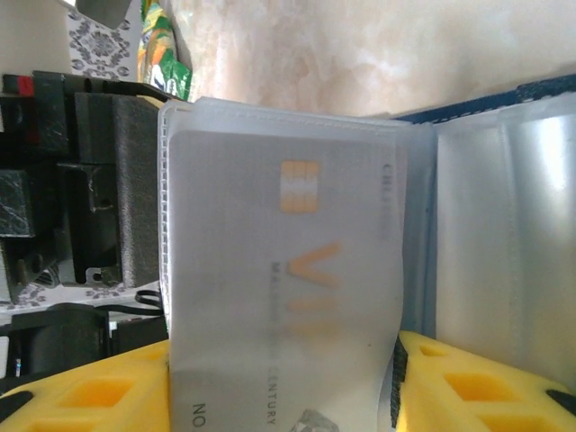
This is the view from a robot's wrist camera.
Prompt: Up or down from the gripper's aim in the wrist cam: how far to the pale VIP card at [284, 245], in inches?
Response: up 1.4 inches

